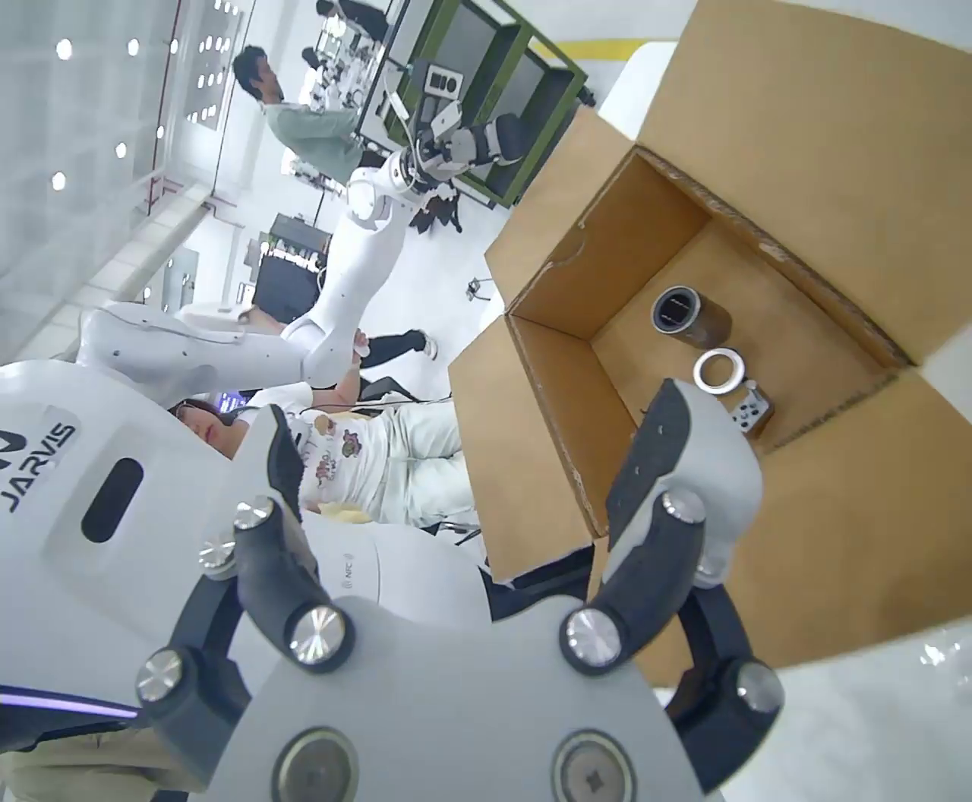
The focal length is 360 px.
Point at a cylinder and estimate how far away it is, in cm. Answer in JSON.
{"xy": [683, 313], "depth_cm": 37.4}
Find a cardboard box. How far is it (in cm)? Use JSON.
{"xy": [794, 176], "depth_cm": 20.1}
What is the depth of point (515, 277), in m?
0.482
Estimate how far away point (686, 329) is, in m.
0.351
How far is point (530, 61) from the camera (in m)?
1.607
